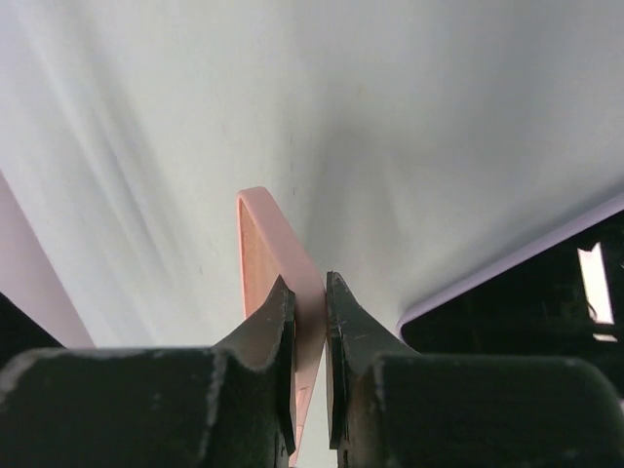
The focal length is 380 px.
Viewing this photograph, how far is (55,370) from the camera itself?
3.3 cm

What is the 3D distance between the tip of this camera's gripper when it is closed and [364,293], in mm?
96

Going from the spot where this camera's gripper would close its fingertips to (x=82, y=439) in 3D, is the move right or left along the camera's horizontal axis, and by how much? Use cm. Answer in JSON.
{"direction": "left", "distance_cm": 1.7}

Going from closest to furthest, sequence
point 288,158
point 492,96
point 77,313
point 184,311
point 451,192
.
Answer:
point 492,96
point 451,192
point 288,158
point 184,311
point 77,313

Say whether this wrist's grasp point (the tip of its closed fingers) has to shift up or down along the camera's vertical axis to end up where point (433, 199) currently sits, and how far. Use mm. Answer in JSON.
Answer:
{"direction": "up", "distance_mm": 35}

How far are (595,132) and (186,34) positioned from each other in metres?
0.23

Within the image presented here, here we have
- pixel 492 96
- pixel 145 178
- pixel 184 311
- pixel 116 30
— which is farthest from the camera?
pixel 184 311

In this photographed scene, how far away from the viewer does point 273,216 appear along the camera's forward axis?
14.8cm

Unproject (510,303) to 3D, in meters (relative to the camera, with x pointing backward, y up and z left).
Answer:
(-0.171, -0.030, -0.088)

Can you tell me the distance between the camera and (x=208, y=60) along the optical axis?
0.24 metres

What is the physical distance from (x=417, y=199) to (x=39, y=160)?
514 millimetres

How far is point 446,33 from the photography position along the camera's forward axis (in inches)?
6.04

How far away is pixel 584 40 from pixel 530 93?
2.2 centimetres

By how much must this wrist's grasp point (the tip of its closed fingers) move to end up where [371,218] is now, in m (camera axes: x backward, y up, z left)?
(-0.062, 0.027, -0.032)

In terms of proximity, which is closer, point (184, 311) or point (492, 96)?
point (492, 96)

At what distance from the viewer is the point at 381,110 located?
0.601 ft

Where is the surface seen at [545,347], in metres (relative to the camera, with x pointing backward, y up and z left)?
(-0.169, -0.050, -0.102)

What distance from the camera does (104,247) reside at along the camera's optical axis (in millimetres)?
470

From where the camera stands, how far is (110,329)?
59.2 centimetres

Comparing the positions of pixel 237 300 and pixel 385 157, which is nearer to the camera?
pixel 385 157

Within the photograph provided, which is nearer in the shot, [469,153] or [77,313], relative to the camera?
[469,153]

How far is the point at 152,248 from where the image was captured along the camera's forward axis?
15.36 inches

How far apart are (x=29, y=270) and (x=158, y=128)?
1.793 ft

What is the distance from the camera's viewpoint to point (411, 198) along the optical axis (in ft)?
0.63

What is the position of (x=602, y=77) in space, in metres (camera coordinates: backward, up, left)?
(-0.130, 0.055, -0.099)

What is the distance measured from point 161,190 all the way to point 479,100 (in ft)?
0.89

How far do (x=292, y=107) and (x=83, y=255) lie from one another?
459 mm
